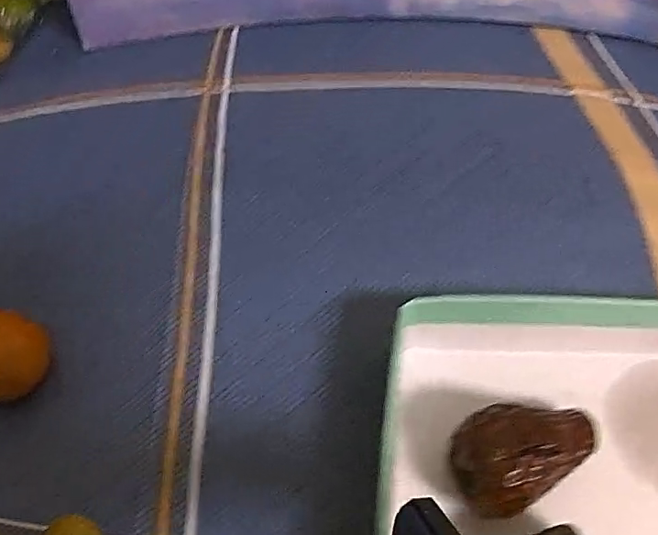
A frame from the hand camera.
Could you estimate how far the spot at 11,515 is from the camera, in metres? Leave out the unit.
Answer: 0.163
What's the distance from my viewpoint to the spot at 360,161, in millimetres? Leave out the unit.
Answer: 253
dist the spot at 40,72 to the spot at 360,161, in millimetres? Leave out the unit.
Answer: 224
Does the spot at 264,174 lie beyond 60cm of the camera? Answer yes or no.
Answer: no
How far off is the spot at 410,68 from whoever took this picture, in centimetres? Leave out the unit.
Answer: 29.6
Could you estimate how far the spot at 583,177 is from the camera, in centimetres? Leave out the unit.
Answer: 24.7
